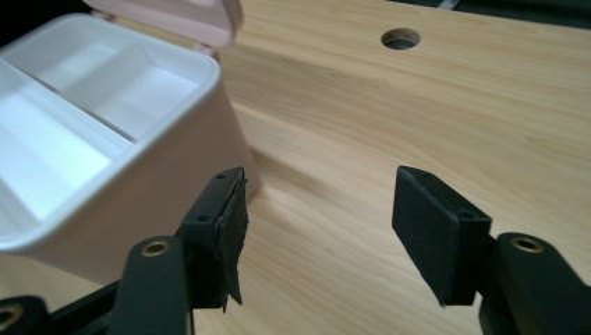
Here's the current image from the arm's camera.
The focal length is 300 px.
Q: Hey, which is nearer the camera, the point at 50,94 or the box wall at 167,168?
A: box wall at 167,168
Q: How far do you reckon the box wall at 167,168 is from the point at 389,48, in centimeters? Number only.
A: 33.0
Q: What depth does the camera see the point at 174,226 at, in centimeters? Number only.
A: 22.3
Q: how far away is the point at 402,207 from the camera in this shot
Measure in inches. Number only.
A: 3.7
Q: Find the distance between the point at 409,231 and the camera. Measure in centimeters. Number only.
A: 9.1
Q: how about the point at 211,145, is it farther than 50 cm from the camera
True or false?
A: False.
